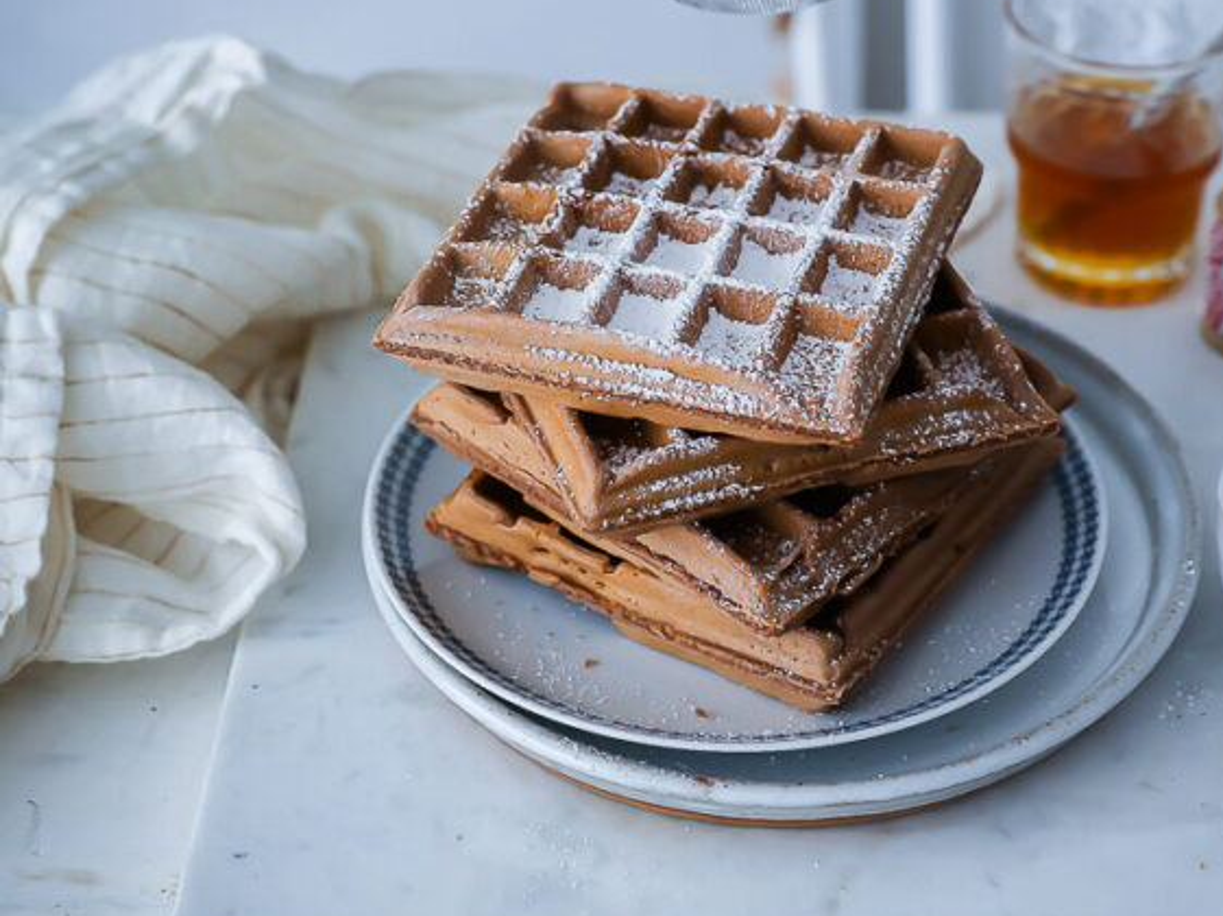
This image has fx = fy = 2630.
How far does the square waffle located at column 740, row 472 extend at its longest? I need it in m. 0.159 m
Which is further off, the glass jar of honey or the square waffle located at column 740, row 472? the glass jar of honey
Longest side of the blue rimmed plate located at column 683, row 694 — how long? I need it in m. 0.178 m
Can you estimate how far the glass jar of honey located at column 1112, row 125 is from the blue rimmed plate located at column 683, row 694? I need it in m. 0.247 m
